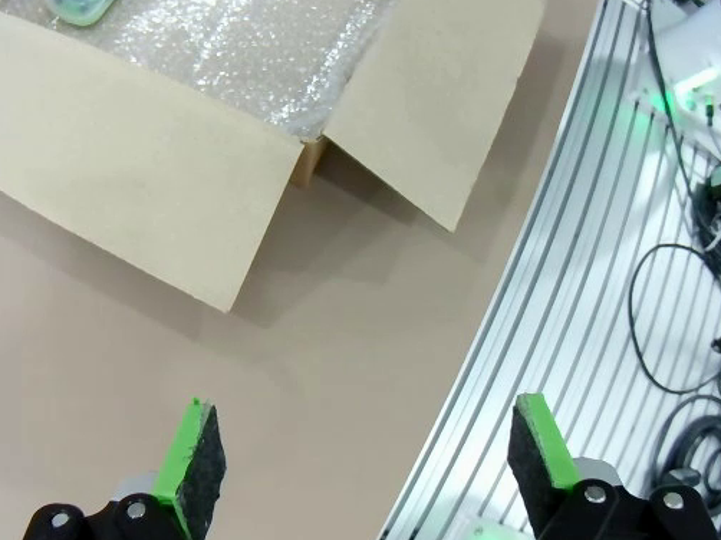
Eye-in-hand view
The distance from the camera to the spot at pixel (440, 52) comes out to 340 millimetres.
The distance from the camera to the spot at pixel (73, 352) comes out to 357 millimetres.
The distance from the camera to the spot at pixel (282, 404) comes out to 377 millimetres.
The distance from the camera to the spot at pixel (542, 150) comes out to 442 millimetres.
The distance from the camera to the spot at pixel (76, 323) comes out to 360 millimetres.
The distance from the camera to the spot at pixel (697, 289) comes out to 630 millimetres.
The spot at pixel (580, 55) lies at roughly 466 millimetres from the camera.
